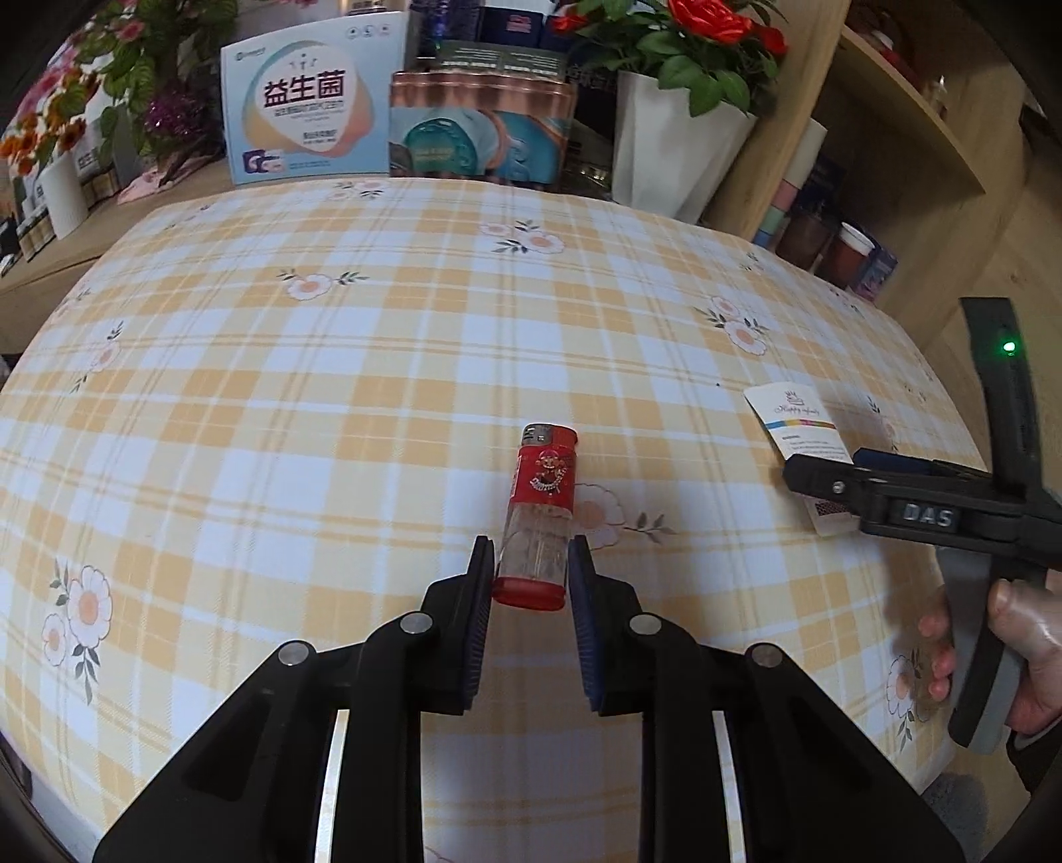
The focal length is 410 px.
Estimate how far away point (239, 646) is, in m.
0.107
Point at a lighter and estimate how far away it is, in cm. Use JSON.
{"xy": [532, 561], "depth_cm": 11.4}
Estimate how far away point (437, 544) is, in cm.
14.7
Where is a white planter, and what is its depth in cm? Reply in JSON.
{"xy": [672, 160], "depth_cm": 36.6}
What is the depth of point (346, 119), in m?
0.356
